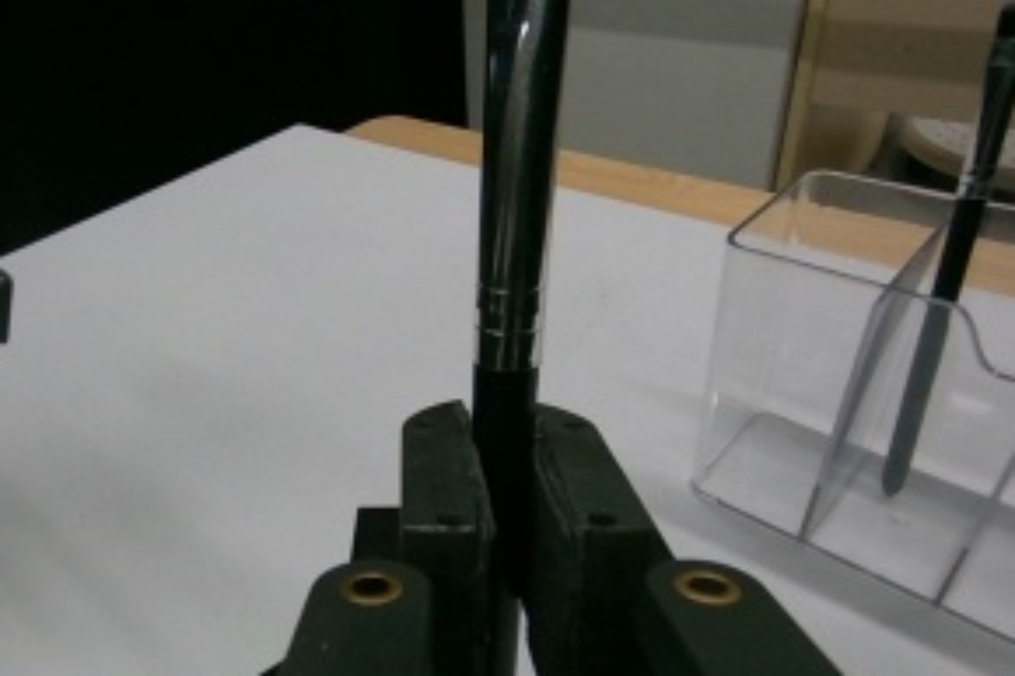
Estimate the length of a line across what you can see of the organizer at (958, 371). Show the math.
Actual size ≈ 11.4 cm
Edge pixels: (917, 592), (989, 210)
Apparent size = sqrt((989 - 917)^2 + (592 - 210)^2) = 389 px
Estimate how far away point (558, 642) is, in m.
0.081
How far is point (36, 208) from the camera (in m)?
1.118
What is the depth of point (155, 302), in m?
0.429
